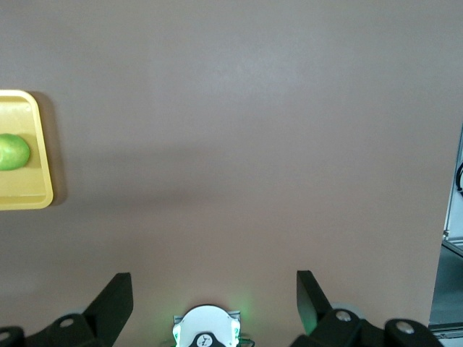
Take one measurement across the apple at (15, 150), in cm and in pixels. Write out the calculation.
True span ≈ 7.1 cm
Opposite edges: (15, 135), (15, 168)
Apparent span = 168 - 135 = 33 px
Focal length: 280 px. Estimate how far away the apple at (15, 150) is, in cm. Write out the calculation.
Distance from the camera = focal length × true span / apparent span = 280 × 7.1 / 33 = 60.2 cm
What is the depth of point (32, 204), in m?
0.641
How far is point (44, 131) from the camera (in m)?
0.631
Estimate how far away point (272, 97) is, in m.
0.653
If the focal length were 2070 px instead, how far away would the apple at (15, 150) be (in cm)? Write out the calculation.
Distance from the camera = focal length × true span / apparent span = 2070 × 7.1 / 33 = 445.4 cm
